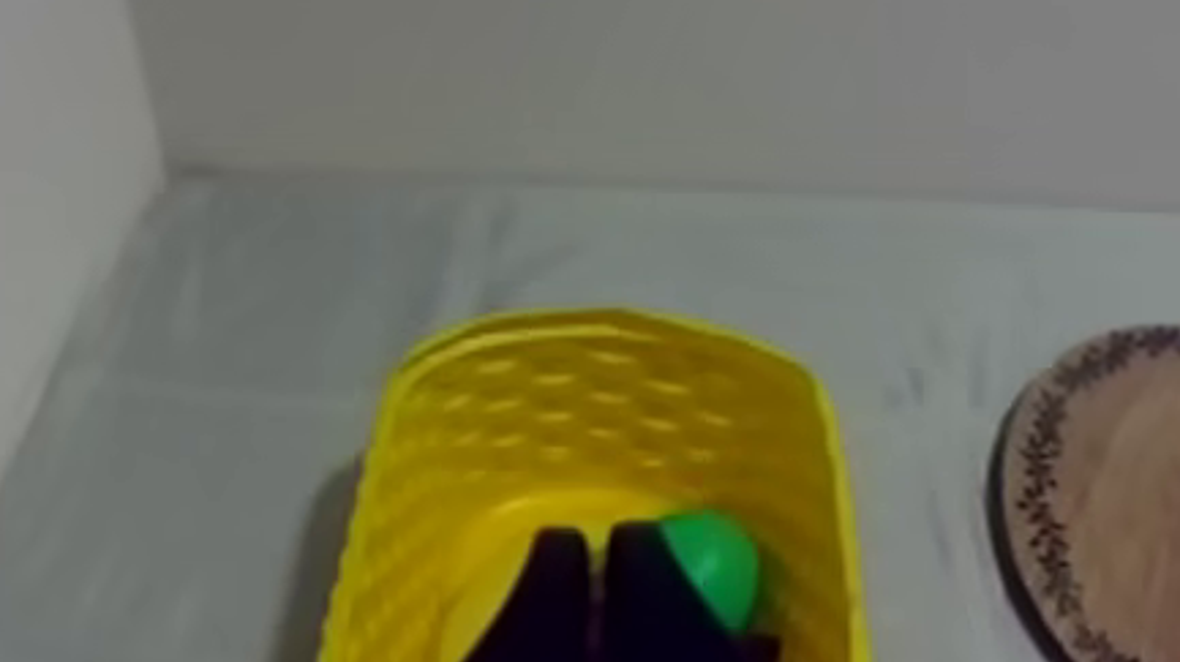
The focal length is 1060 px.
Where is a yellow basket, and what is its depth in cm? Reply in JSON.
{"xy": [584, 410], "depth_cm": 48.1}
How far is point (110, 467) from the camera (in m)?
0.522
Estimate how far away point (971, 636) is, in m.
0.442
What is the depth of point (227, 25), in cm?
66.9
